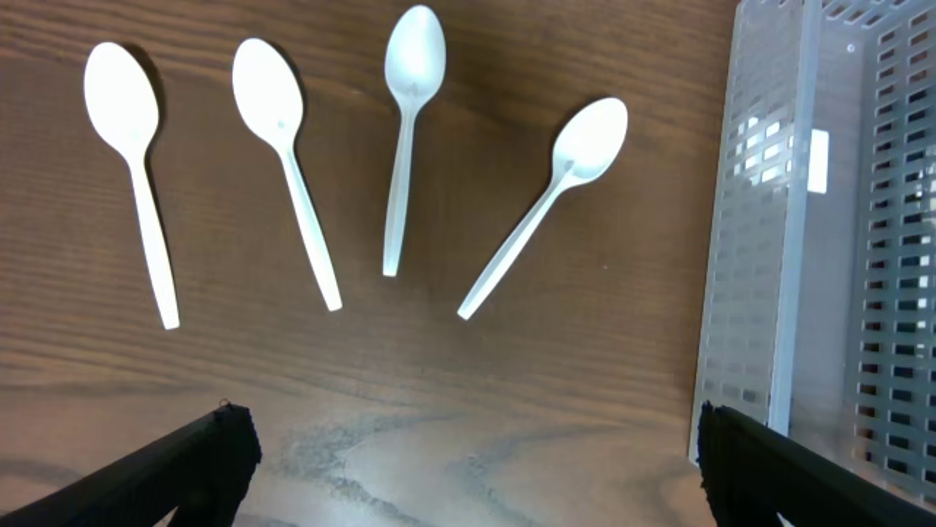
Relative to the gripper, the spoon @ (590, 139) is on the right.
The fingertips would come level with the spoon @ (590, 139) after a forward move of 9.4 inches.
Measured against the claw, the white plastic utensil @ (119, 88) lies left.
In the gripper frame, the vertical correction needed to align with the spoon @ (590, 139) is 0.4 inches up.
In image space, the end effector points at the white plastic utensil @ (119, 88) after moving up.
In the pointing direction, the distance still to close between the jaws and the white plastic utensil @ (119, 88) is 8.8 inches.
